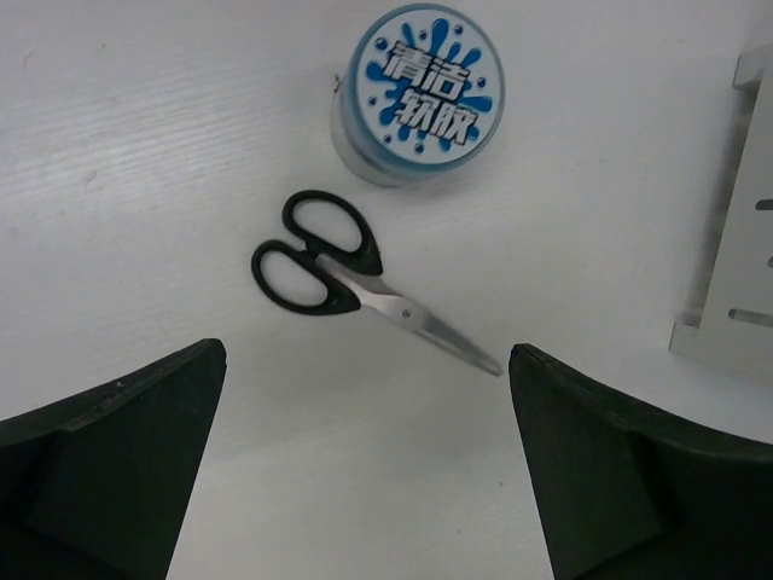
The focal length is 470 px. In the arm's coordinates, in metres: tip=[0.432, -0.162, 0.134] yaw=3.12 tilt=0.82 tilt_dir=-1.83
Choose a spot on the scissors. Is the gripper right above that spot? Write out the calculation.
Scissors: at (343, 277)
Going straight down, the gripper lands at: (324, 311)
Error right in the picture ≈ 0.010 m
Error up in the picture ≈ 0.018 m
Picture right, in the arm's axes = (cos(yaw), sin(yaw)) = (cos(3.12), sin(3.12)) = (-1.000, 0.022)
Picture up, in the arm's axes = (-sin(yaw), cos(yaw)) = (-0.022, -1.000)
Move = error right · picture right + error up · picture up = 0.010 · (-1.000, 0.022) + 0.018 · (-0.022, -1.000) = (-0.010, -0.018) m
Target = tip + move = (0.432, -0.162) + (-0.010, -0.018) = (0.422, -0.180) m
Distance to move = √((-0.010)² + (-0.018)²) = 0.021 m
Lined up (within 0.02 m)? 0.021 ≥ 0.02, so no
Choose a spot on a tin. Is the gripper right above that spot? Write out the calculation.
Tin: at (418, 91)
Going straight down, the gripper lands at: (324, 311)
Error right in the picture ≈ 0.028 m
Error up in the picture ≈ 0.094 m
Picture right, in the arm's axes = (cos(yaw), sin(yaw)) = (cos(3.12), sin(3.12)) = (-1.000, 0.022)
Picture up, in the arm's axes = (-sin(yaw), cos(yaw)) = (-0.022, -1.000)
Move = error right · picture right + error up · picture up = 0.028 · (-1.000, 0.022) + 0.094 · (-0.022, -1.000) = (-0.030, -0.093) m
Target = tip + move = (0.432, -0.162) + (-0.030, -0.093) = (0.402, -0.255) m
Distance to move = √((-0.030)² + (-0.093)²) = 0.098 m
Lined up (within 0.02 m)? 0.098 ≥ 0.02, so no
